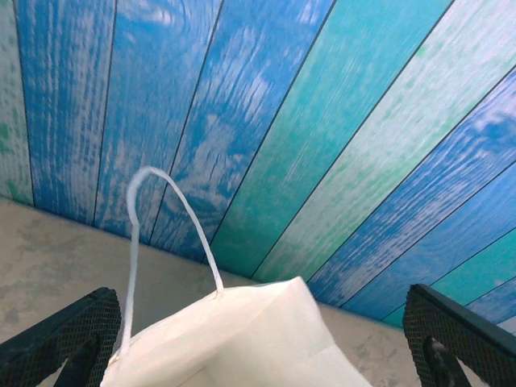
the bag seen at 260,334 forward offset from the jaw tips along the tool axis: 13 centimetres
